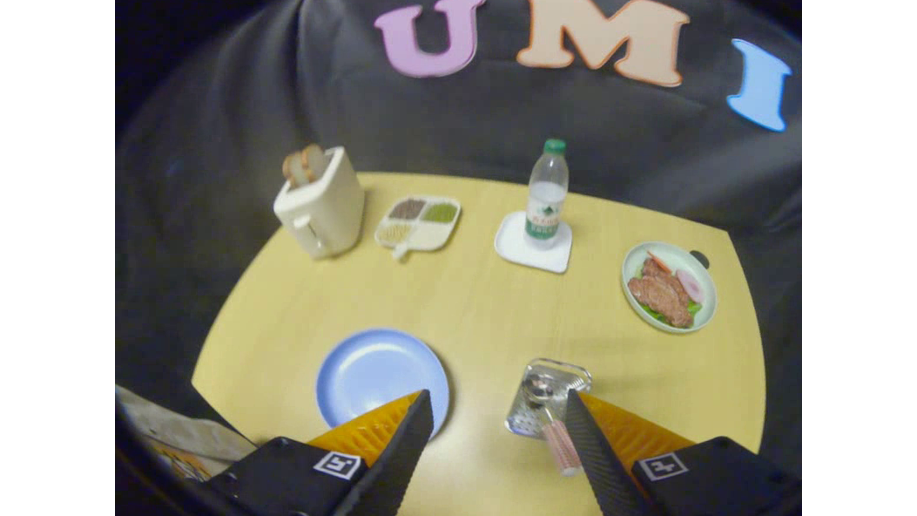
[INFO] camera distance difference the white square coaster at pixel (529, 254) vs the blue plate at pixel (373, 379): 12.0 centimeters
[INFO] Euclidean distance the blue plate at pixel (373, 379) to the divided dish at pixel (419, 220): 35.3 centimeters
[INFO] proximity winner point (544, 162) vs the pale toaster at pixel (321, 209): point (544, 162)
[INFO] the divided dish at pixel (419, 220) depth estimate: 57.5 centimeters
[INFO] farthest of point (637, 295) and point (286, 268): point (286, 268)
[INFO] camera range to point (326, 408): 33.5 centimeters
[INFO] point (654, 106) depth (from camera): 39.1 centimeters
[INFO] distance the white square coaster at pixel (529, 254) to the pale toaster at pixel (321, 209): 38.7 centimeters
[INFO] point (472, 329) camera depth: 41.6 centimeters
